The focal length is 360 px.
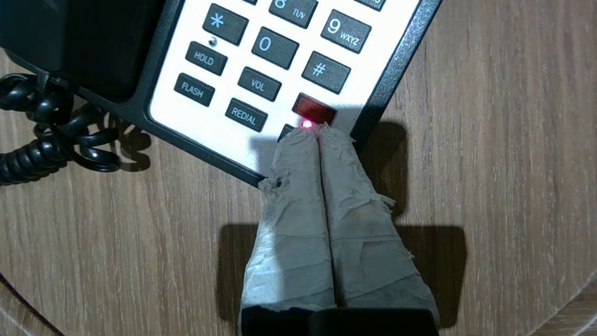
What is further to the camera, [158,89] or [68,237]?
[68,237]

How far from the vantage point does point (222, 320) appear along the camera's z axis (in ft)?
0.575

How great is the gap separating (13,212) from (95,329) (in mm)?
74

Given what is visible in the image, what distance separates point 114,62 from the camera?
0.406 ft

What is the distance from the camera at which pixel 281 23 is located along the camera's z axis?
4.92 inches

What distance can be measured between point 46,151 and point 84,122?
33mm

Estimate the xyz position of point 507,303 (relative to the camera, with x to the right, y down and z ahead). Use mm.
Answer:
(92, 60, 160)

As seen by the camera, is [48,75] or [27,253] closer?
[48,75]

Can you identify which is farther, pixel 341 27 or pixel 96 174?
pixel 96 174

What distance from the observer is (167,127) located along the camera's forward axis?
0.140m

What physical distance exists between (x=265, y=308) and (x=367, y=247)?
0.026 meters

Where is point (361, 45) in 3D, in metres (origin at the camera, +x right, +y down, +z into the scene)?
(0.022, -0.043, 0.123)

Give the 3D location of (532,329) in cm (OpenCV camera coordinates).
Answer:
(10.2, 7.0, 15.9)

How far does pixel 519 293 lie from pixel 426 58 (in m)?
0.110

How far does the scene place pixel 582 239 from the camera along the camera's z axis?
0.505 ft

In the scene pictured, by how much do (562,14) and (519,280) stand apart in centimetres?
11.2

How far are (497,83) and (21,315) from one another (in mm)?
257

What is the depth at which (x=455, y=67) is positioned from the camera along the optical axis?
6.08 inches

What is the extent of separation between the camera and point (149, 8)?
0.124 meters

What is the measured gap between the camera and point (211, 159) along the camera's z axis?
14.1 cm

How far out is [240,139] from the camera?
0.137 metres
